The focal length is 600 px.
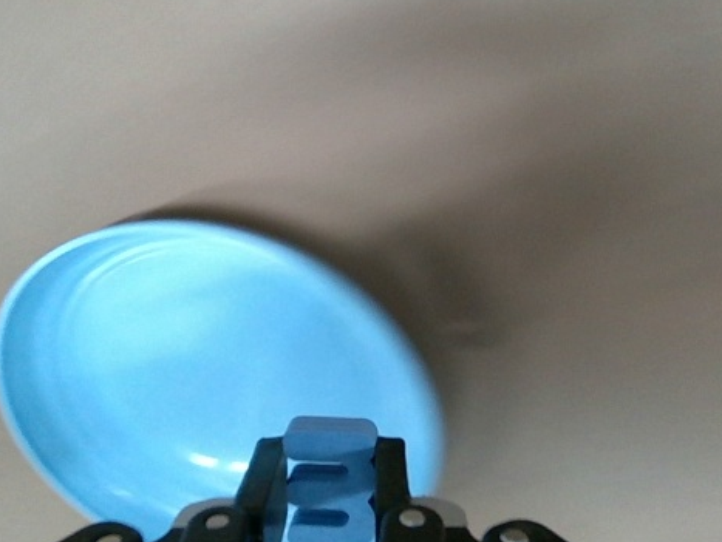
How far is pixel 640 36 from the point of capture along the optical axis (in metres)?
0.187

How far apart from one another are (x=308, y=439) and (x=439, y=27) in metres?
0.136

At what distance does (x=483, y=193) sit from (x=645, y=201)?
0.058 metres

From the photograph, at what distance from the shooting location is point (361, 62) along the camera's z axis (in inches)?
7.99

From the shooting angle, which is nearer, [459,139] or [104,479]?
[459,139]

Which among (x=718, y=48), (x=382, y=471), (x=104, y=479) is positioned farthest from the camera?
(x=104, y=479)

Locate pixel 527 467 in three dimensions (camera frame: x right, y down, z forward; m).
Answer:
(0.077, 0.090, 0.279)

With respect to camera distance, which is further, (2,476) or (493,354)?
(2,476)

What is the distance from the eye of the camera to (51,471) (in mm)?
290

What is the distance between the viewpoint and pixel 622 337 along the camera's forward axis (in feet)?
0.786

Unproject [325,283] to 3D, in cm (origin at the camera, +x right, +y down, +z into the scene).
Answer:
(-1.3, 0.5, 23.0)

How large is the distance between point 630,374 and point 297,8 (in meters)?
0.193

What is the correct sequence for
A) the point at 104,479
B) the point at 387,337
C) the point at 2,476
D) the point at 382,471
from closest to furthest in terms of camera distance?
1. the point at 382,471
2. the point at 387,337
3. the point at 104,479
4. the point at 2,476

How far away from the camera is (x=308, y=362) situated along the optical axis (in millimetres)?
256

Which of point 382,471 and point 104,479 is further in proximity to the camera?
point 104,479

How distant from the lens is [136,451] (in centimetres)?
29.8

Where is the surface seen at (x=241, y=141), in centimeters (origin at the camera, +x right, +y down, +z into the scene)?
(-4.4, -4.9, 22.3)

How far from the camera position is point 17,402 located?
274 mm

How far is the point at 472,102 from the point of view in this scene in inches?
8.03

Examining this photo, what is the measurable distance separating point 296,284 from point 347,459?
0.316 ft

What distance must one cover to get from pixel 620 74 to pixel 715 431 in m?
0.161

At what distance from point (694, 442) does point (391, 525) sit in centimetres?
20.0

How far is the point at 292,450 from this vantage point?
0.504 feet
